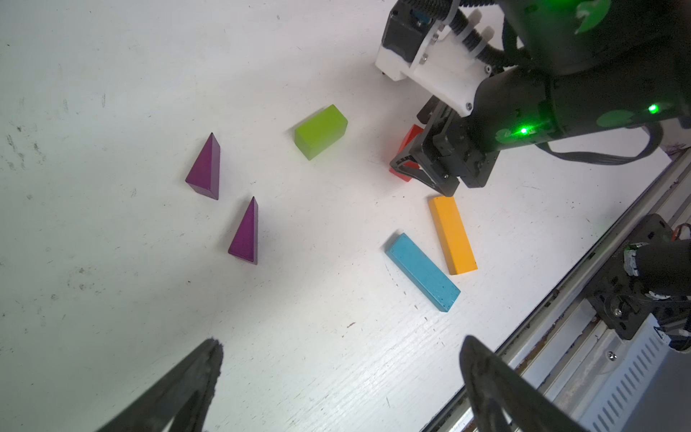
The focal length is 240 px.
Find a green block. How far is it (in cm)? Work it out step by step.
Pixel: (322, 129)
Edges: (298, 147), (342, 115)
Size in pixels = sqrt((342 - 298)^2 + (147 - 115)^2) = 54 px
Real size: about 6.5 cm
Depth = focal length * real size / size in pixels = 240 * 6.5 / 54 = 28.9 cm
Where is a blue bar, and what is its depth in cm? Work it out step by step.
Pixel: (404, 252)
Edges: (414, 282), (433, 263)
Size in pixels = sqrt((433 - 414)^2 + (282 - 263)^2) = 27 px
Real size: about 3.1 cm
Depth = focal length * real size / size in pixels = 240 * 3.1 / 27 = 27.6 cm
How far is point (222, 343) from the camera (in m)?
0.23
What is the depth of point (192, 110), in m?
0.30
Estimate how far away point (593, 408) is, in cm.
27.5
